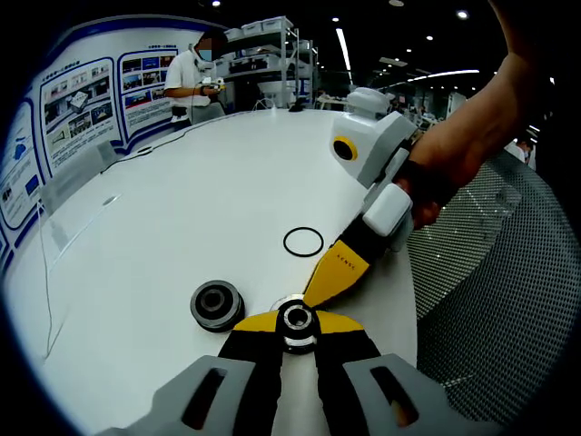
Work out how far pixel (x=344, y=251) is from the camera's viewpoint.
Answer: Its depth is about 5 in.
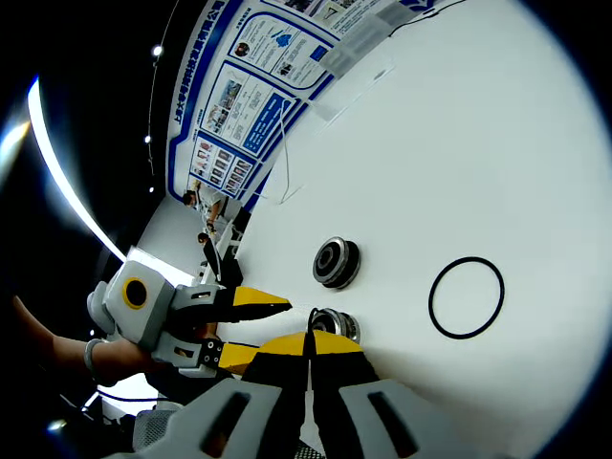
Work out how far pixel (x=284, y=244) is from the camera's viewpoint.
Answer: Its depth is about 13 in.
